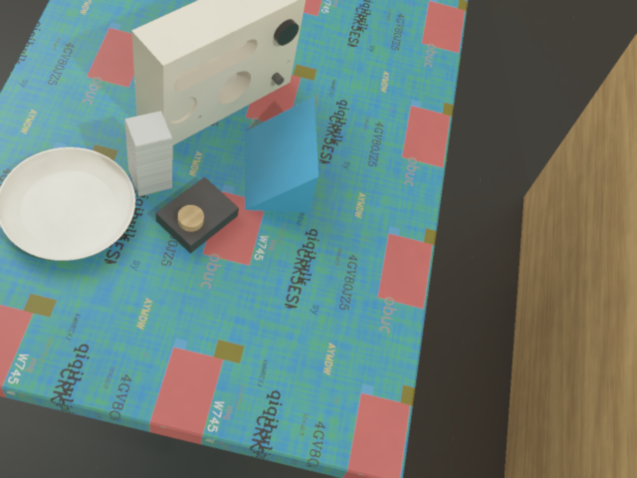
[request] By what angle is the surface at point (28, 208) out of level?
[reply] 0°
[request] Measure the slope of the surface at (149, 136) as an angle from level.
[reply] 1°
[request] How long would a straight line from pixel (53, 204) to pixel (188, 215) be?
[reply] 15.0 centimetres
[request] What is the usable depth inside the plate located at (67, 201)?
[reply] 1.4 centimetres
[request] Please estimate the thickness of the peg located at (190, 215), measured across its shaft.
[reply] 2.8 centimetres
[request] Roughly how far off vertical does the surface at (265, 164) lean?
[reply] 45°
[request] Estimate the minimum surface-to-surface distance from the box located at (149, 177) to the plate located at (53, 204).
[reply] 0.4 centimetres
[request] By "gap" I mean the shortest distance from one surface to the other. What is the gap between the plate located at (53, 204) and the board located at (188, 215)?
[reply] 2.3 centimetres
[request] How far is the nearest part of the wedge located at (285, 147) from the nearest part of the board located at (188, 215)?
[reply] 1.1 centimetres
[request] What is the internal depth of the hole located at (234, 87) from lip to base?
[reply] 2.1 centimetres
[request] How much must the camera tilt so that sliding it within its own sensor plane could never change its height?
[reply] 31°
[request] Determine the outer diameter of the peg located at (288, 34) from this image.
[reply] 3.1 centimetres
